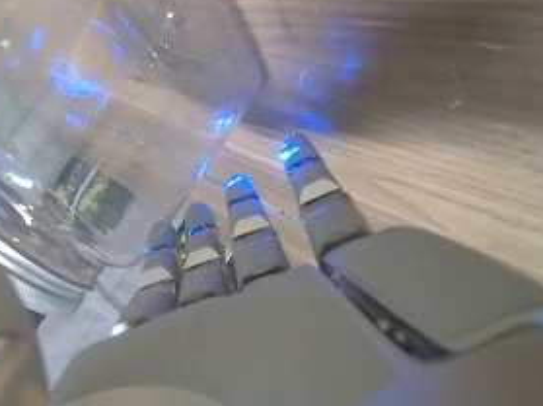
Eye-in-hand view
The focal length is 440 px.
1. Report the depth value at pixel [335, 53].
15.9 cm
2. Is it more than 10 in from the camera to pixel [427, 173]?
no
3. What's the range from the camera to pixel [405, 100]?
16.0 cm
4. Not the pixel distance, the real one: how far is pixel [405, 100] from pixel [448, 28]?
3.4 cm
